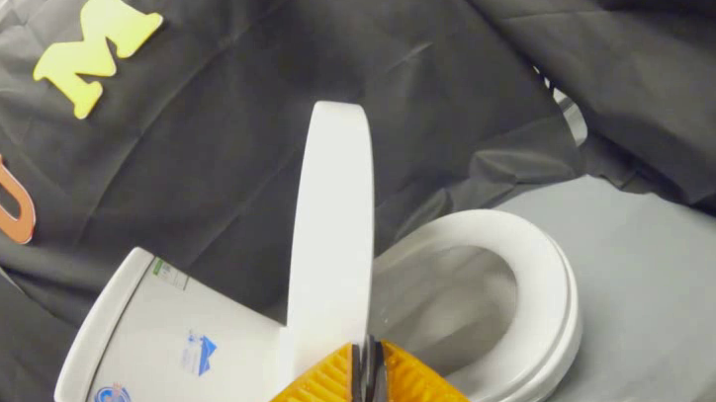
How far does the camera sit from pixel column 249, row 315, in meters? 0.548 meters
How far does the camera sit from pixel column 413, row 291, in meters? 0.483 meters
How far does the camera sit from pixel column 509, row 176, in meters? 1.053 meters
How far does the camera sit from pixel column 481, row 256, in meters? 0.426 meters
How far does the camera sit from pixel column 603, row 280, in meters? 0.575 meters
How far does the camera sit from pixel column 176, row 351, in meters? 0.351 meters
